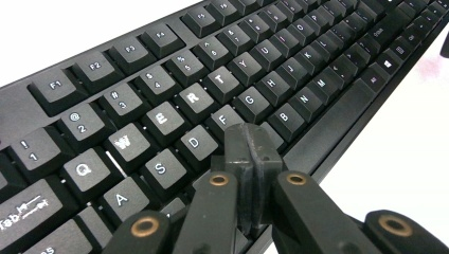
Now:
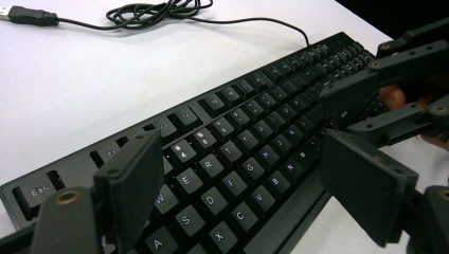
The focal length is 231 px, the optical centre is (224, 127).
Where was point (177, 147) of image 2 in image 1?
[148, 75]
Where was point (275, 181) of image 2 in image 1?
[284, 117]
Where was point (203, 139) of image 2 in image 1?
[186, 64]
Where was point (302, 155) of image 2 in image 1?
[320, 83]
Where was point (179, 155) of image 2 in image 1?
[151, 85]
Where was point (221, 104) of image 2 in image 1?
[211, 19]
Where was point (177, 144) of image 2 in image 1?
[148, 71]
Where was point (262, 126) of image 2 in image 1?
[266, 47]
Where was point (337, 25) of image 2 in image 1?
out of view
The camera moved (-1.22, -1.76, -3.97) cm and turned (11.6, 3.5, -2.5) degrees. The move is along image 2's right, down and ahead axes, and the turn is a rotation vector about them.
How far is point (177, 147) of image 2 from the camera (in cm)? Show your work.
In image 1: (148, 75)
Lens distortion: small
Without the rotation = (148, 75) rotated by (-11.6, -3.5, 2.5) degrees = (136, 118)
Shift in x = 136 - 177 = -41 px
Pixels from centre = 136 - 224 = -88 px
Depth = (focal length * move right - pixels from centre * move ahead) / shift = (231 * (-1.22) - (-88) * (-3.97)) / (-41) = (-281.82 - 349.36) / (-41) = -631.18 / (-41) = 15.4 cm
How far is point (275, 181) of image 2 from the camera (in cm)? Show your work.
In image 1: (284, 117)
Lens distortion: small
Without the rotation = (284, 117) rotated by (-11.6, -3.5, 2.5) degrees = (269, 166)
Shift in y = 166 - 181 = -15 px
Pixels from centre = 166 - 127 = 39 px
Depth = (focal length * move down - pixels from centre * move ahead) / shift = (231 * (-1.76) - 39 * (-3.97)) / (-15) = (-406.56 - (-154.83)) / (-15) = -251.73 / (-15) = 16.8 cm
